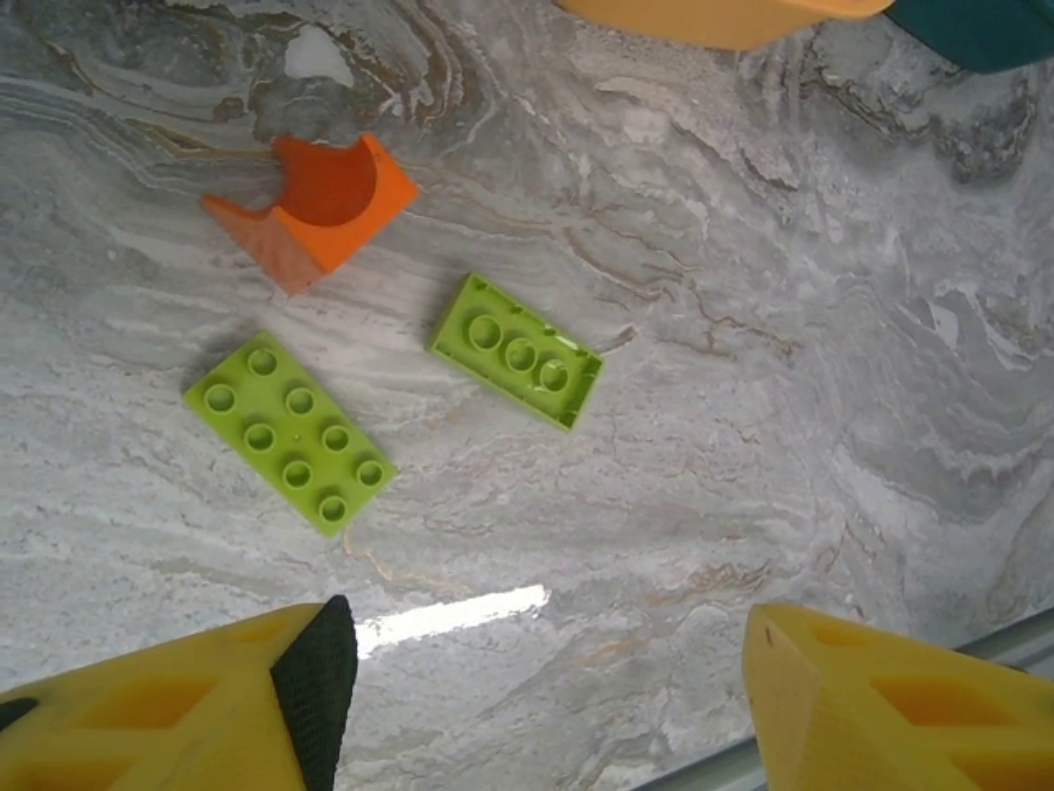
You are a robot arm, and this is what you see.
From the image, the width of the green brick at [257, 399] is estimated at 1.2 inches.
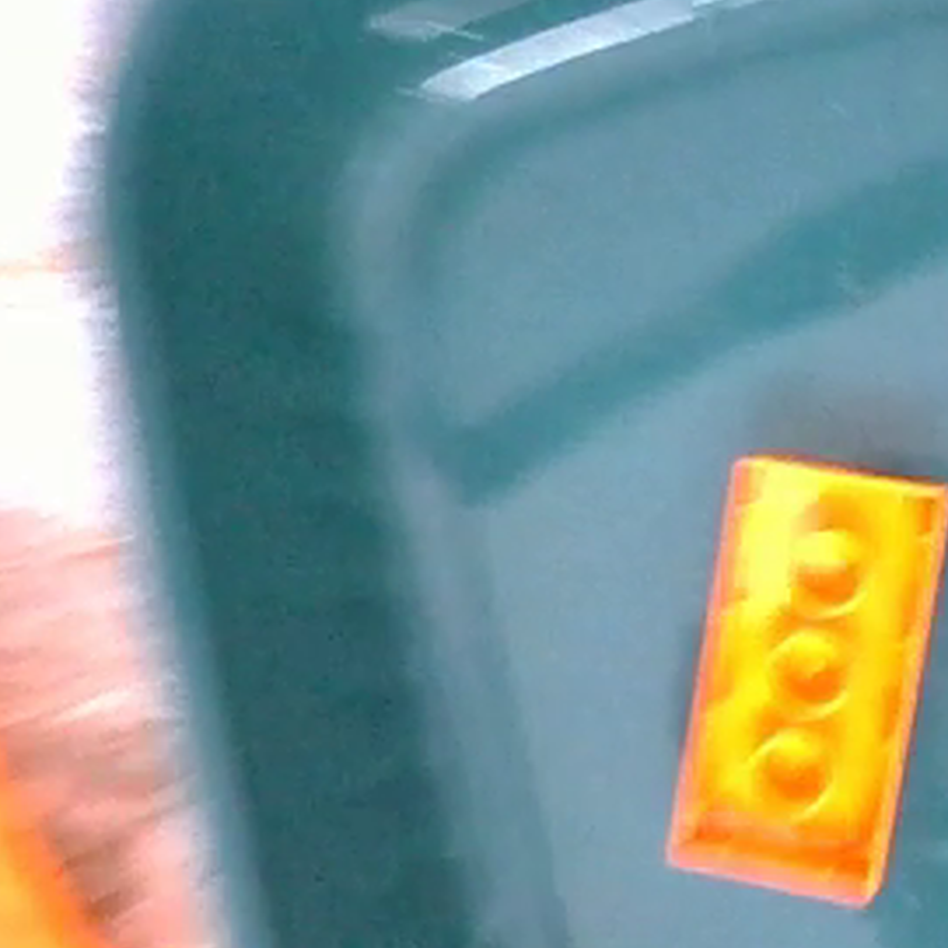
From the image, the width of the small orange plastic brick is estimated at 1.3 inches.
